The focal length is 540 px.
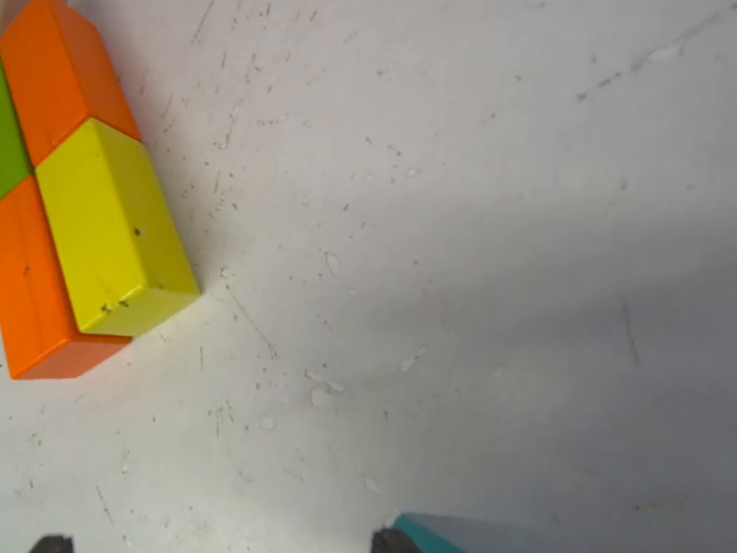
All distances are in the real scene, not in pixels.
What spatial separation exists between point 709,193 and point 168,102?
0.156 metres

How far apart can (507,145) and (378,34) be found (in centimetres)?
5.0

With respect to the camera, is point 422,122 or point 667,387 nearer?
point 667,387

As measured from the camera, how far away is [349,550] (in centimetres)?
15.1

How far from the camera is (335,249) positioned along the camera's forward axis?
16.3 centimetres

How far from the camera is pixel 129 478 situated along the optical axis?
0.172 metres

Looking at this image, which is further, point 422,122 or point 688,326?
point 422,122

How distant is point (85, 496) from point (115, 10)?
17.7 centimetres

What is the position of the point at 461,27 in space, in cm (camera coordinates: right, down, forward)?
(2.3, -6.5, 16.1)

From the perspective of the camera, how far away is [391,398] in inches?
6.05

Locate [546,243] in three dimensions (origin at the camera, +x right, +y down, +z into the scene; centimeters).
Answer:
(4.0, -0.8, 14.9)

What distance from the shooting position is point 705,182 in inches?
5.63

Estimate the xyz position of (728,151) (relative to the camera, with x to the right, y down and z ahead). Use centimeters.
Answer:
(7.4, -2.6, 14.3)

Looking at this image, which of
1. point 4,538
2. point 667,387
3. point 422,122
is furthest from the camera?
point 4,538

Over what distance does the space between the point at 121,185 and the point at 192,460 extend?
0.085 metres

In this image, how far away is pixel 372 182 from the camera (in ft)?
0.533

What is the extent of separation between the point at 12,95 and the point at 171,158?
66 mm

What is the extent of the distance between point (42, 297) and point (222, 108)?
85mm

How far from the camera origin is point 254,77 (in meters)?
0.178

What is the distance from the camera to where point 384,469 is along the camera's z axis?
0.498 ft

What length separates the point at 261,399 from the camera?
0.535 ft

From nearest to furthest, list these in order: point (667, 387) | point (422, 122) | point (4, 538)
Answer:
1. point (667, 387)
2. point (422, 122)
3. point (4, 538)

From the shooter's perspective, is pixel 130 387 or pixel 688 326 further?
pixel 130 387
